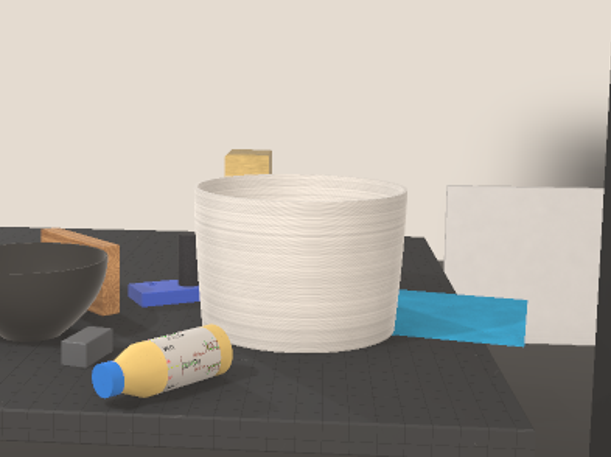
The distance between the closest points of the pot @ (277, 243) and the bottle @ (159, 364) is 0.080 metres.
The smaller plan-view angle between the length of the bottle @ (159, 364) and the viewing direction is 41 deg.
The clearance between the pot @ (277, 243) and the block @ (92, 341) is 0.114 metres.
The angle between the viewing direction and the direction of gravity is 80 deg.
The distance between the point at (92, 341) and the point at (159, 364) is 0.129 metres.
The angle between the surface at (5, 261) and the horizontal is 76 deg.
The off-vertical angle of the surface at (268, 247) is 3 deg.
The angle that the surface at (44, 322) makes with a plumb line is 40 deg.
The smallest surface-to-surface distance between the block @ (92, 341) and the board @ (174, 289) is 0.177 metres.
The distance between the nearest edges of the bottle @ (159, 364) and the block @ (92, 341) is 0.074 metres.
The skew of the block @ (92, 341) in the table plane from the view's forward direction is 15 deg.
